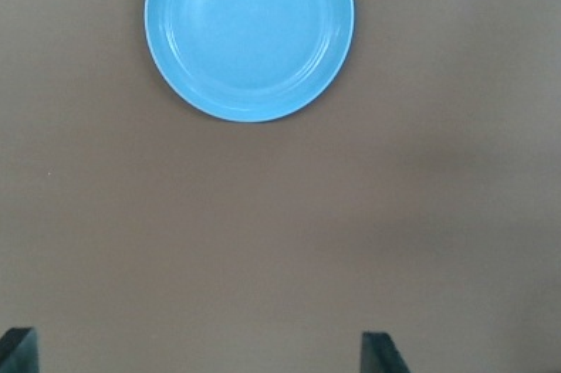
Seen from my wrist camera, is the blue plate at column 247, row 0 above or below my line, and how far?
15.7 centimetres up.
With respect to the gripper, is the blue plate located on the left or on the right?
Right.
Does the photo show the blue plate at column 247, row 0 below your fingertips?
No.
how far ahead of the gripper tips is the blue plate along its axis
Approximately 39.3 centimetres.
